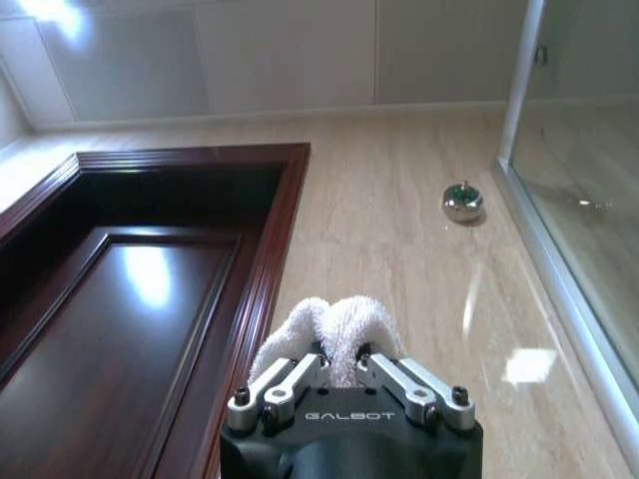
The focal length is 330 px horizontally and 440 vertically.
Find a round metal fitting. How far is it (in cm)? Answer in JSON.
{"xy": [462, 201], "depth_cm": 74.5}
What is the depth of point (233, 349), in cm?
56.3
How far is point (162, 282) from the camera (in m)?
0.86
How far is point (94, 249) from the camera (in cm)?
97.5
